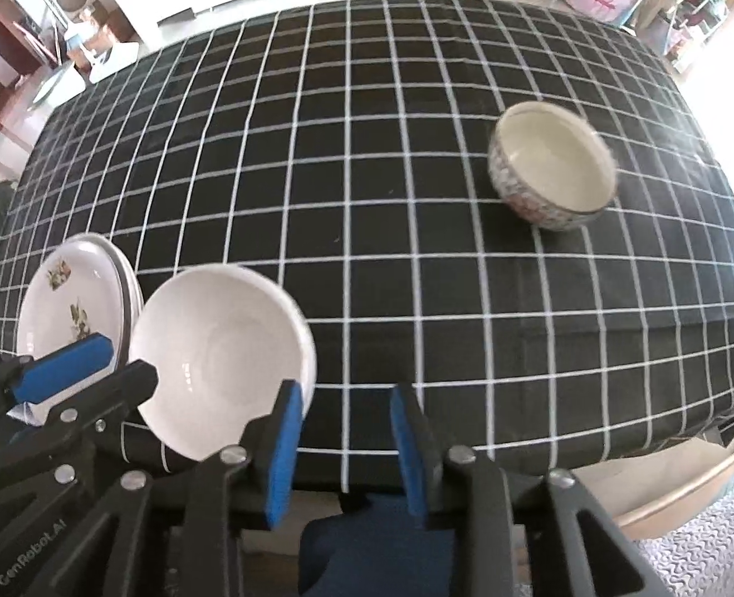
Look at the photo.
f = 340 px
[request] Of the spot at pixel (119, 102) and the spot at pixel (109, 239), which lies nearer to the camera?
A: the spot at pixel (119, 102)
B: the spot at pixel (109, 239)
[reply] B: the spot at pixel (109, 239)
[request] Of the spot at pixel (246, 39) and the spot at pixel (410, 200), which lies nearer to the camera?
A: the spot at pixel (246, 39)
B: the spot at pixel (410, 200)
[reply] B: the spot at pixel (410, 200)
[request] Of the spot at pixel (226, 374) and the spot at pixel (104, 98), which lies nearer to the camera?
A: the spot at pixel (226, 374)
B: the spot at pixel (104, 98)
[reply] A: the spot at pixel (226, 374)
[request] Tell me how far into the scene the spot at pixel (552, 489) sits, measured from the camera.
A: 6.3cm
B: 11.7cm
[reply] A: 6.3cm
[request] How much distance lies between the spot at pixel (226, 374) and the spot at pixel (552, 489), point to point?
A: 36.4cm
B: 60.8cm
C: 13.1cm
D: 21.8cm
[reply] D: 21.8cm
